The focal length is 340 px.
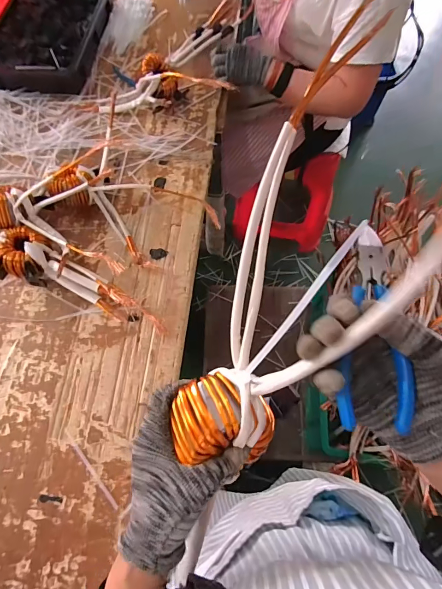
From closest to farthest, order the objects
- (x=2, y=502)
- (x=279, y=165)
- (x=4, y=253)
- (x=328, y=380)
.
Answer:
1. (x=328, y=380)
2. (x=279, y=165)
3. (x=2, y=502)
4. (x=4, y=253)

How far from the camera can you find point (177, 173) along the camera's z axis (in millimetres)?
694

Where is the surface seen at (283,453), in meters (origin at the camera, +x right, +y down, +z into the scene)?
(0.183, 0.473, 1.011)

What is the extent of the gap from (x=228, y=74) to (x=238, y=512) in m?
0.843

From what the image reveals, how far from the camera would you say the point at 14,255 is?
1.795 feet

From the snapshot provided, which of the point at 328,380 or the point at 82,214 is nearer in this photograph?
the point at 328,380

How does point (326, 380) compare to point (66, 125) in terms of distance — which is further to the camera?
point (66, 125)

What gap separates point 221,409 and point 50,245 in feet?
1.587

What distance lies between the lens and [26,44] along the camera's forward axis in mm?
795

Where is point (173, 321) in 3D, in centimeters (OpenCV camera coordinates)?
(-8.2, 4.5, 57.2)

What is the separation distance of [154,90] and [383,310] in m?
0.714

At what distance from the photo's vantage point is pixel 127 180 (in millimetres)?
682

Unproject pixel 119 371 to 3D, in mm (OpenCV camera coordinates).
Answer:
(-165, 124, 542)

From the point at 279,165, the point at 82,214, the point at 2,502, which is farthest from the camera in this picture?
the point at 82,214

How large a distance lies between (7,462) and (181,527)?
1.283 feet

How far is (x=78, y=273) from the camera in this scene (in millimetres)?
553

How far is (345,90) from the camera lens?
80.0cm

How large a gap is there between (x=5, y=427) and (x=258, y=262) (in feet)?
1.618

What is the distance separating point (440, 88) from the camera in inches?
76.20

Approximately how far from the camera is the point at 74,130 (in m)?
0.747

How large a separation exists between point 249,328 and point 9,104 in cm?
85.7

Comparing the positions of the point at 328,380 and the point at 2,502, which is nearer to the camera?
the point at 328,380

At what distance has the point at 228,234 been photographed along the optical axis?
145.8cm
